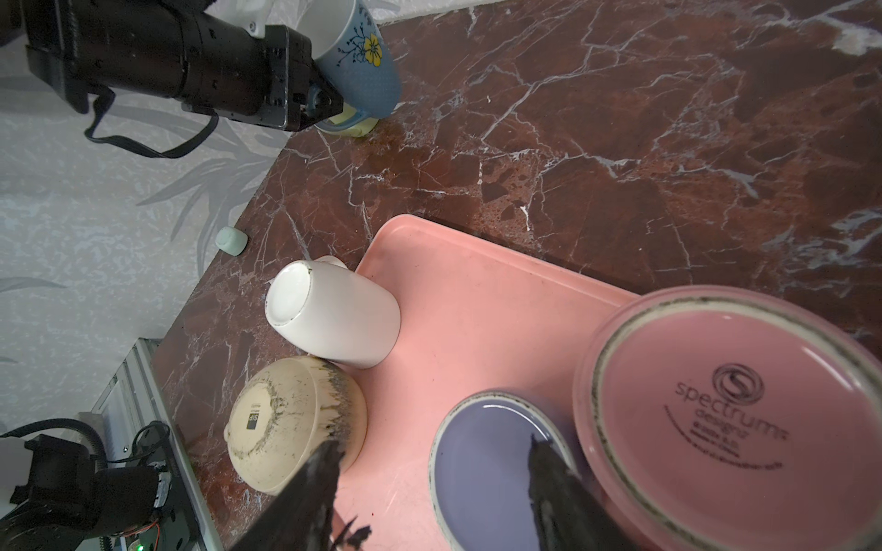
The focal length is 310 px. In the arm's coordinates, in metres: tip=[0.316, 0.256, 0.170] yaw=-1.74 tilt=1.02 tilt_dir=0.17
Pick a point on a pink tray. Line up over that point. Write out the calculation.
Pink tray: pixel (500, 316)
Going straight down, the gripper lands at: (501, 452)
Gap right in the picture ≈ -0.016 m
Gap up in the picture ≈ 0.096 m
Picture right, in the arm's axes = (cos(yaw), sin(yaw)) = (cos(-1.74), sin(-1.74)) = (-0.168, -0.986)
Picture up, in the arm's axes = (-sin(yaw), cos(yaw)) = (0.986, -0.168)
Move = gap right · picture right + gap up · picture up = -0.016 · (-0.168, -0.986) + 0.096 · (0.986, -0.168) = (0.097, 0.000) m
New position = tip + move = (0.316, 0.256) + (0.097, 0.000) = (0.413, 0.256) m
Distance to move = √(0.097² + 0.000²) = 0.097 m
Lined up to begin with (within 0.02 m)? 0.097 ≥ 0.02, so no
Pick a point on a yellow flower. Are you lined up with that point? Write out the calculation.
Yellow flower: pixel (372, 42)
Going straight down, the gripper lands at: (501, 452)
Gap right in the picture ≈ -0.085 m
Gap up in the picture ≈ 0.331 m
Picture right, in the arm's axes = (cos(yaw), sin(yaw)) = (cos(-1.74), sin(-1.74)) = (-0.168, -0.986)
Picture up, in the arm's axes = (-sin(yaw), cos(yaw)) = (0.986, -0.168)
Move = gap right · picture right + gap up · picture up = -0.085 · (-0.168, -0.986) + 0.331 · (0.986, -0.168) = (0.341, 0.028) m
New position = tip + move = (0.316, 0.256) + (0.341, 0.028) = (0.657, 0.284) m
Distance to move = √(0.341² + 0.028²) = 0.342 m
Lined up (within 0.02 m)? 0.342 ≥ 0.02, so no
